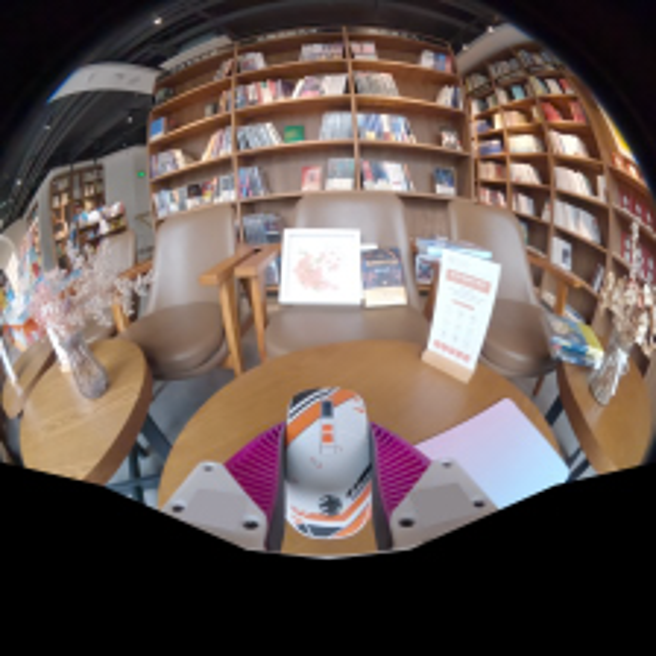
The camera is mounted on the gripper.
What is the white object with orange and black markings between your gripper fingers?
Mouse
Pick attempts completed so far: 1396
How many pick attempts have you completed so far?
1396 pick attempts
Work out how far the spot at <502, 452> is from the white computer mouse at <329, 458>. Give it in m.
0.302 m
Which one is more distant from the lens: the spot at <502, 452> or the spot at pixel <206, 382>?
the spot at pixel <206, 382>
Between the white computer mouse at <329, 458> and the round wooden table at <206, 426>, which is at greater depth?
It's the round wooden table.
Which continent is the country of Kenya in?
Kenya is in Africa.
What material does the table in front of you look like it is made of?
Wood
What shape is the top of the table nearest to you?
Round
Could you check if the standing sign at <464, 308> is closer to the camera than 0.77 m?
yes
